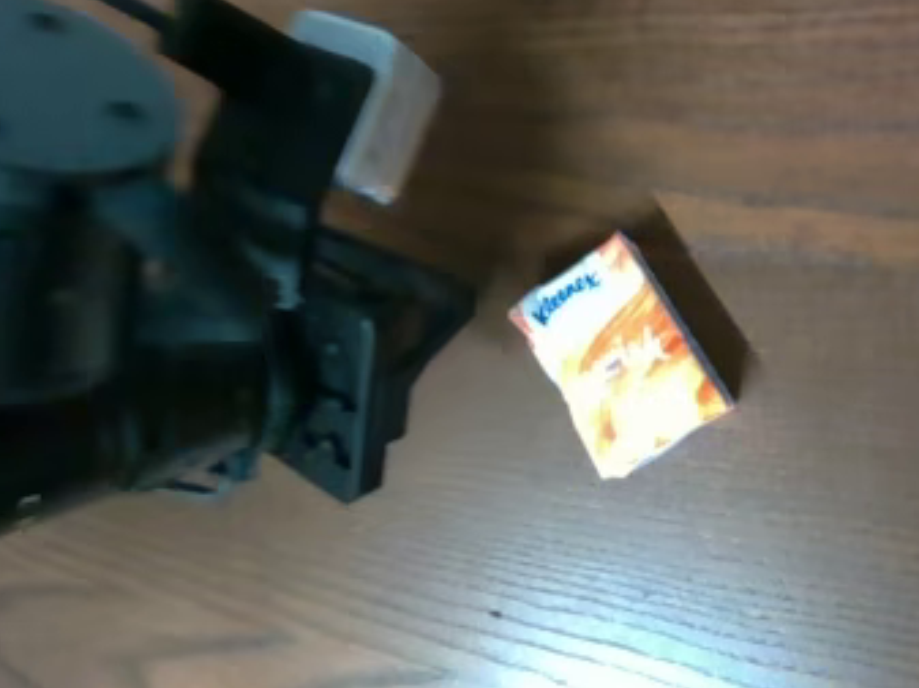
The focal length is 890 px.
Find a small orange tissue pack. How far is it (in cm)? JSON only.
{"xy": [617, 350], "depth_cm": 30.8}
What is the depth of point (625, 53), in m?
0.333
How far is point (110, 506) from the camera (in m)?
0.445
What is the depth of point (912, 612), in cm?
30.9
